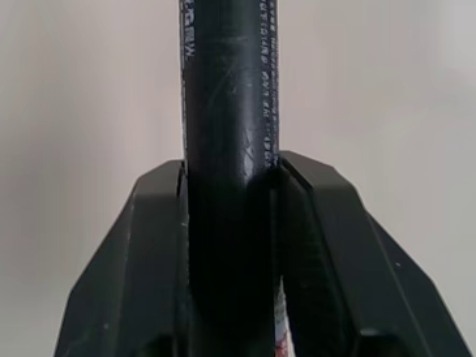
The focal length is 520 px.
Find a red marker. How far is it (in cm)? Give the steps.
Position in the image: (228, 50)
Opposite edges: (183, 115), (278, 113)
Apparent span = √((278 - 183)² + (115 - 113)²) = 95 px
Physical span ≈ 1.7 cm
Distance from the camera = focal length · physical span / apparent span = 520 · 1.7 / 95 = 9.3 cm
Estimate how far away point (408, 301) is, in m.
0.06
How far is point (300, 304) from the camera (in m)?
0.07
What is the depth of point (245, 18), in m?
0.09
